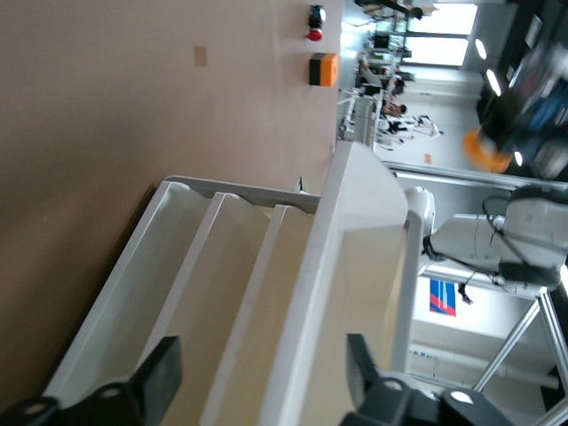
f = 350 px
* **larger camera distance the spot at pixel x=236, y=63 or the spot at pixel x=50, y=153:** spot at pixel x=236, y=63
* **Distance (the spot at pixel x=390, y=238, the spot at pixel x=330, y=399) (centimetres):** 14.6
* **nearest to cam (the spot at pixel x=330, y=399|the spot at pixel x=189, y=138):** spot at pixel x=330, y=399
